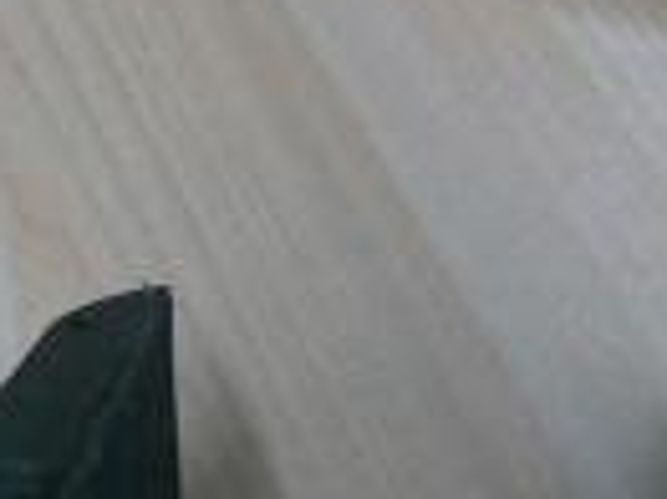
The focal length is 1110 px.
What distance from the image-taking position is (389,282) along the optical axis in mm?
121

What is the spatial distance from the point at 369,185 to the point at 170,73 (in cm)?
2.9

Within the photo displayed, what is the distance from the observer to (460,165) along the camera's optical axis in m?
0.129

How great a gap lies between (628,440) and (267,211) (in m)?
0.047

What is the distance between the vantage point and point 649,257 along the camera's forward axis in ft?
0.400

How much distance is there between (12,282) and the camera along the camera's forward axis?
0.402 feet

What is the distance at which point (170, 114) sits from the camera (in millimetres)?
134

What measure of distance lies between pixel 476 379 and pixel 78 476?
5.7cm

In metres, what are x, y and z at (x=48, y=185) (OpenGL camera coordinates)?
(-0.033, 0.007, -0.129)

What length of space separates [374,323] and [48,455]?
5.7 centimetres

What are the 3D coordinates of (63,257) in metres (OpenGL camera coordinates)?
(-0.030, -0.001, -0.124)

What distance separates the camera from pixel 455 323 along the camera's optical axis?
11.9cm

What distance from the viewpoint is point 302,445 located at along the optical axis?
0.112 meters

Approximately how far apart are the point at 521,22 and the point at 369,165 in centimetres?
2.9

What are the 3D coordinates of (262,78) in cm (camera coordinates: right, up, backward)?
(-0.8, 2.1, -13.6)

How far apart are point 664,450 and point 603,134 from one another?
0.128ft

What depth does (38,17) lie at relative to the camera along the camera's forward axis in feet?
0.464

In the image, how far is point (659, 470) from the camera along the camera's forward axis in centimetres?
11.0
